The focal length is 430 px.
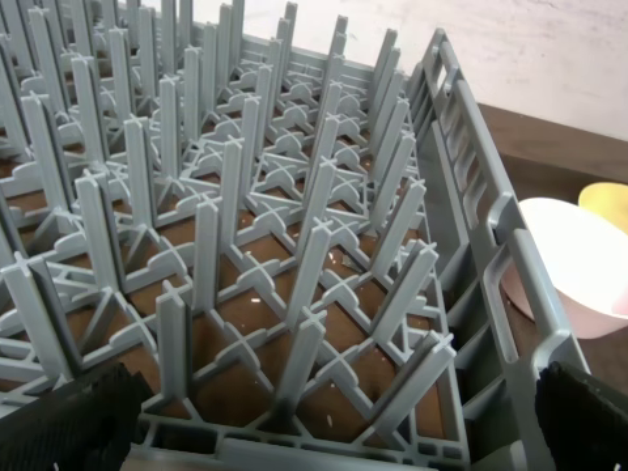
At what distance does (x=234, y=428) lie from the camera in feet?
0.655

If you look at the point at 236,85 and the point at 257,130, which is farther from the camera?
the point at 236,85

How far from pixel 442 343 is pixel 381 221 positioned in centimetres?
16.5

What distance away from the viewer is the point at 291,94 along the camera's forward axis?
1.487 feet

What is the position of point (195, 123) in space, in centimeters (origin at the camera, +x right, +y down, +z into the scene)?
(-9.6, -9.1, 35.0)

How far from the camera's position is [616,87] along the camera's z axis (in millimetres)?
550

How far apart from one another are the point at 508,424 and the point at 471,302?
7.4 centimetres

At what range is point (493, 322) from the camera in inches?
8.55

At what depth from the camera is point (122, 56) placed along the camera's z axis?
0.309 meters

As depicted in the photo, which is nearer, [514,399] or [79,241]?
[514,399]

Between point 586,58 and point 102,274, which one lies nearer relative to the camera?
point 102,274

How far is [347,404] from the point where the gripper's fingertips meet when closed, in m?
0.140

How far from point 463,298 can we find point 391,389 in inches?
3.39

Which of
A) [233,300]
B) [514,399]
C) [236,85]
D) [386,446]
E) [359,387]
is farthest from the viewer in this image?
[236,85]

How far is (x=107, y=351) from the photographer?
0.695 ft

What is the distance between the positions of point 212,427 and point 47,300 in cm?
9.0

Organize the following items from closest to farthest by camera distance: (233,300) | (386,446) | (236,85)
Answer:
(386,446) → (233,300) → (236,85)

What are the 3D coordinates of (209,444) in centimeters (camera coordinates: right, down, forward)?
(-4.7, 9.4, 19.3)

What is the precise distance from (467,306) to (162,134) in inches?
8.88

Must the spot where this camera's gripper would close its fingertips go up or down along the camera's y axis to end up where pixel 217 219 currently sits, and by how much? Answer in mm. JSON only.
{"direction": "up", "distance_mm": 41}

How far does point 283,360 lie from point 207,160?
0.175 meters

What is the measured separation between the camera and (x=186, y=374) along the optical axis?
0.624ft

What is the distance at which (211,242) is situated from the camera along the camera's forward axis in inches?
8.10

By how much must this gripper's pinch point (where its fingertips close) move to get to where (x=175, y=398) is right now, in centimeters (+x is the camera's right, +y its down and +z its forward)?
(-6.8, 4.3, 10.6)

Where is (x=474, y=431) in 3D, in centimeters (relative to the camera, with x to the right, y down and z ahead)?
(8.5, 10.3, 22.0)

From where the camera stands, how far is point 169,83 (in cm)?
26.4

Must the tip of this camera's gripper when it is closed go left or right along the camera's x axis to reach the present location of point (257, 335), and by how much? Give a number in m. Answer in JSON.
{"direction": "left", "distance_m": 0.034}
